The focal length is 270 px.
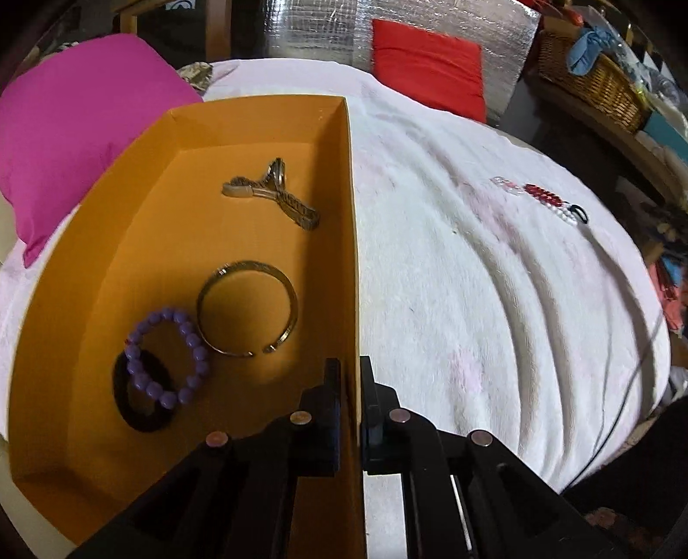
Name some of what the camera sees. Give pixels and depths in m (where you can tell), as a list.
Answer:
- purple bead bracelet (169, 359)
- black hair tie (126, 403)
- metal-band watch (274, 194)
- orange cardboard box (126, 259): 0.158 m
- gold cuff bangle (248, 314)
- red-and-white beaded strand (543, 201)

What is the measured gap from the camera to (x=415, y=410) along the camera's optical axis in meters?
0.13

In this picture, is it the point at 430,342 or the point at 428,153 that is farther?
the point at 428,153

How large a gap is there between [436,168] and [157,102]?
0.41 m

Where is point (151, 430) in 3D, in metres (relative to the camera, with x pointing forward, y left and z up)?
(0.097, 0.104, -0.079)

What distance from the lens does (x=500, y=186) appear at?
0.960 feet

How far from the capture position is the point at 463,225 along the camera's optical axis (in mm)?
229

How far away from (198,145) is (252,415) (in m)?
0.28

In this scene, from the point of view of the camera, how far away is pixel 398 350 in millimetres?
151

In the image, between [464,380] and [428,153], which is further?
[428,153]

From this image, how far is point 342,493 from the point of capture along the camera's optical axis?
97mm

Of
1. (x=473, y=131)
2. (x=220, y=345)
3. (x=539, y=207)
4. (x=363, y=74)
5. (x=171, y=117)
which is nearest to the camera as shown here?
(x=220, y=345)

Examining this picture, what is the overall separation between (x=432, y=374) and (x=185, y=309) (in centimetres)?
15.6

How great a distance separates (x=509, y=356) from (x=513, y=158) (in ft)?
1.43

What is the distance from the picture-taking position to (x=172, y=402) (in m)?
0.10

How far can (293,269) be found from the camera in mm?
170

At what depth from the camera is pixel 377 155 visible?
28.9 centimetres

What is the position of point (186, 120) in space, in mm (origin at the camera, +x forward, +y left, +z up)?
(217, 172, 179)
